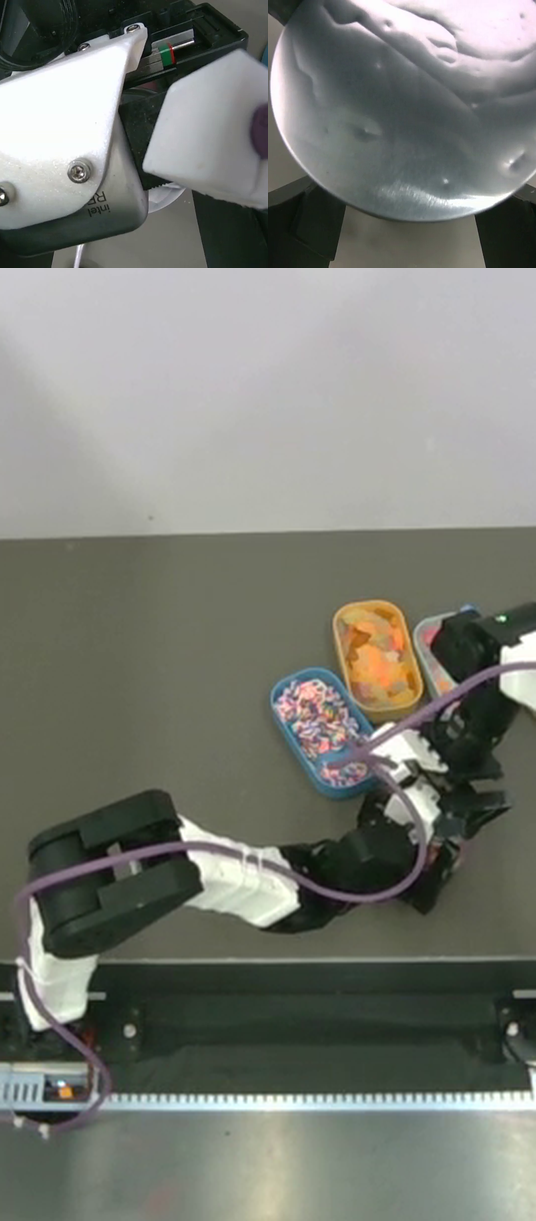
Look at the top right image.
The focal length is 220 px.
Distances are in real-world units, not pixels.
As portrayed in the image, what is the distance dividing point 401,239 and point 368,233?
0.089ft

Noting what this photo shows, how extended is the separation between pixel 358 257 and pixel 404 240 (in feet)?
0.101

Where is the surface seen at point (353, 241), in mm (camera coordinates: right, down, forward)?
(-7, 15, 31)

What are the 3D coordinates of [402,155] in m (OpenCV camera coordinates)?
(0.000, 0.006, 0.057)

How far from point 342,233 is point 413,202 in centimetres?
2.6

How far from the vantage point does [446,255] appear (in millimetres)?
29

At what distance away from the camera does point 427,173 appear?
56mm

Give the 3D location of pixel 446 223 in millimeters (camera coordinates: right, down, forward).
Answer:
(6, 13, 31)

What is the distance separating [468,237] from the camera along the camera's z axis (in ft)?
0.099

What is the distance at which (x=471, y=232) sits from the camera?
30 millimetres

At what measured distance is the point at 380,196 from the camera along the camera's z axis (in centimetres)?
5.6

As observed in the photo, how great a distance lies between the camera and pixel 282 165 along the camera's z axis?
13.6 cm

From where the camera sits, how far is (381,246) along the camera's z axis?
0.043 m

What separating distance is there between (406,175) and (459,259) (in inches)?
1.16

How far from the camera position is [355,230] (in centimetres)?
3.2

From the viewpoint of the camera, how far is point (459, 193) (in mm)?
56
